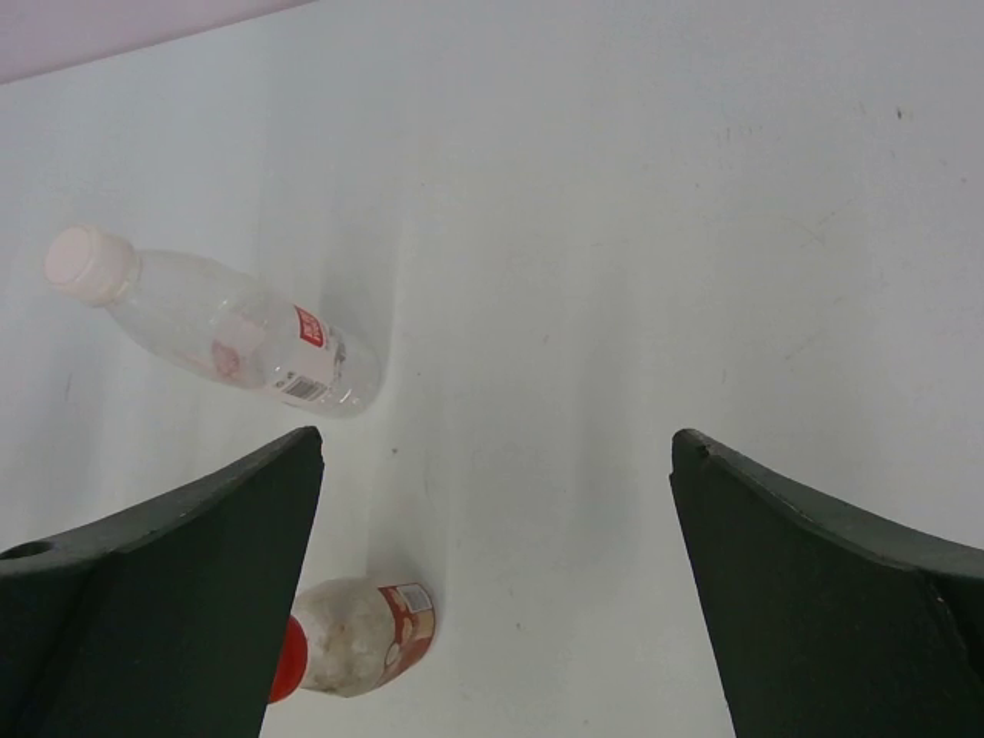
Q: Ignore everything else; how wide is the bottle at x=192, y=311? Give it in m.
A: 0.057 m
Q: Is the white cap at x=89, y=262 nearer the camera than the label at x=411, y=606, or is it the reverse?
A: the white cap
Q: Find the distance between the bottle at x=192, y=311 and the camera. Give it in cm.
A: 29.5 cm
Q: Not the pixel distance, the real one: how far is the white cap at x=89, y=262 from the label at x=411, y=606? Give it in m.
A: 0.248 m
